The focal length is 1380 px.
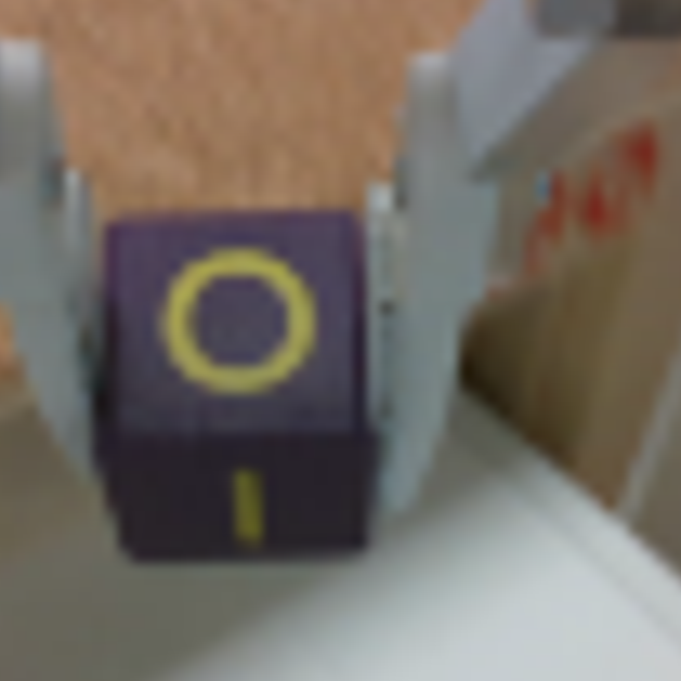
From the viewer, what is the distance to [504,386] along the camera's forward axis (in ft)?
1.209

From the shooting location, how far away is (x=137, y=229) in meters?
0.196

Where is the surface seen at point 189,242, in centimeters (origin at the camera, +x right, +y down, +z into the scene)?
(-2.1, -1.4, 19.5)

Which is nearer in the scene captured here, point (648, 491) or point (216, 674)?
point (216, 674)

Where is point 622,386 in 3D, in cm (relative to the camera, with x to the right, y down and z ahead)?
(7.2, 1.2, 35.5)

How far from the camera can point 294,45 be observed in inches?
11.13

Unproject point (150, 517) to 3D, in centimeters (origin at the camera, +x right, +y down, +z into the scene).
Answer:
(-2.9, 2.7, 20.7)

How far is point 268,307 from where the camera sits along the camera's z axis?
190 mm

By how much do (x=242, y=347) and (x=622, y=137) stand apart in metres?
0.112

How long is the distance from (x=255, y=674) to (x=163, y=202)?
0.387 ft

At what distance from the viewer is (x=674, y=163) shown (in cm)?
29.1

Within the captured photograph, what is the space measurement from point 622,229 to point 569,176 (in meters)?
0.034

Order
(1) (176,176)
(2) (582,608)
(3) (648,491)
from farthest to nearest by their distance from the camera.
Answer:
(3) (648,491), (2) (582,608), (1) (176,176)

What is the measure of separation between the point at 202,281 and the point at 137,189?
0.195 ft

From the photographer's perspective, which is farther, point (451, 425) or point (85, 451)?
point (451, 425)

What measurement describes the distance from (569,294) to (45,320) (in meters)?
0.184

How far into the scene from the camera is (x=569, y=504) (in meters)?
0.344

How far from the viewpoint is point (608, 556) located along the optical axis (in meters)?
0.336

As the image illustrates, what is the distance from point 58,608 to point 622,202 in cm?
15.4

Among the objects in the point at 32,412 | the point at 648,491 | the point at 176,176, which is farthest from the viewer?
the point at 648,491

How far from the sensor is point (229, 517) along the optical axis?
20.9cm

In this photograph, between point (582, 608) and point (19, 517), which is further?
point (582, 608)

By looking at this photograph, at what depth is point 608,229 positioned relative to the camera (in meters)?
0.295
